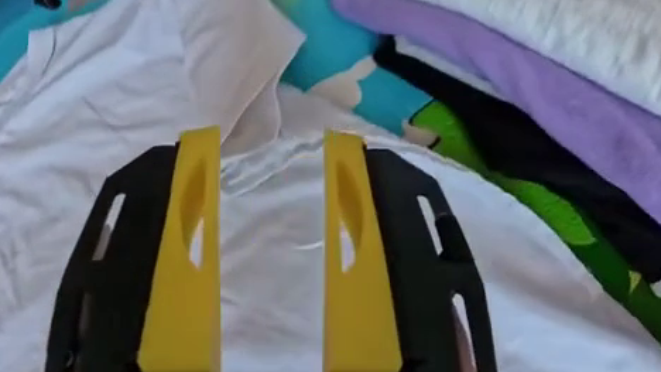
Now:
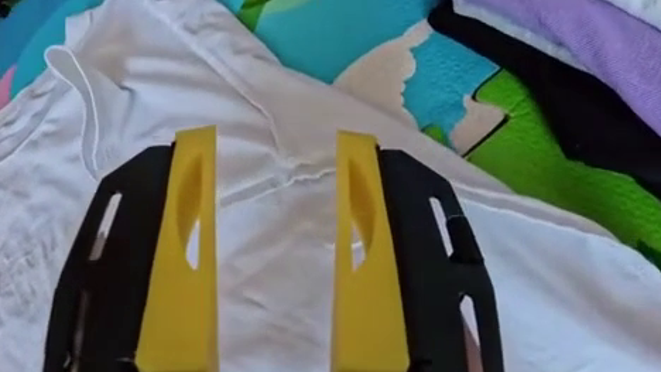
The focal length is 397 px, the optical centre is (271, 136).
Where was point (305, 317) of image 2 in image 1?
[275, 308]
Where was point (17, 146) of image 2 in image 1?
out of view
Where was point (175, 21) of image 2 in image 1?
[145, 40]
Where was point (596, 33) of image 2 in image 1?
[515, 70]
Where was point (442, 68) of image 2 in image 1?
[385, 98]
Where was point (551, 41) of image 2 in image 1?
[478, 77]
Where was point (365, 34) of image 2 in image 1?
[317, 66]
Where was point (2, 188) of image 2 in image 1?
out of view
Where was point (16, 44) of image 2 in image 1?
out of view
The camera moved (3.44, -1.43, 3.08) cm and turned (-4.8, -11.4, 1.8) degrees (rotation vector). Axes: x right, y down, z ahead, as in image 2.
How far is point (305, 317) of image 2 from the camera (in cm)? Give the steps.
In image 1: (275, 308)
Lens distortion: too large to triangulate
Depth ≈ 21.2 cm
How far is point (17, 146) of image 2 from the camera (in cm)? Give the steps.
In image 1: out of view, so can't triangulate
Depth ≈ 40.3 cm
